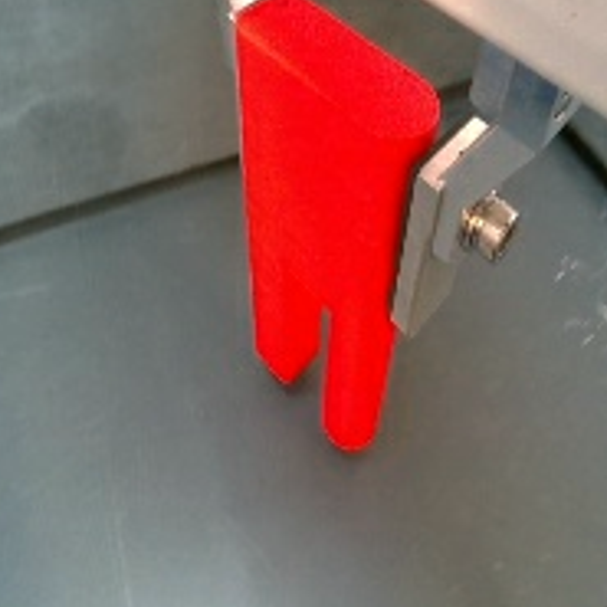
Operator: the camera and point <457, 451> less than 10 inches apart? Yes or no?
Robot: Yes
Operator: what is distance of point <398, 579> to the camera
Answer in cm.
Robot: 16.6 centimetres
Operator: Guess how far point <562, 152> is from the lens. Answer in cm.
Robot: 27.4 centimetres
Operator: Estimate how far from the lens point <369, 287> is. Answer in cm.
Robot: 12.7 centimetres
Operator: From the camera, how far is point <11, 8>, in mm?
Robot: 232 millimetres
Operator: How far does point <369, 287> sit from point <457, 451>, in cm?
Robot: 8.6 centimetres
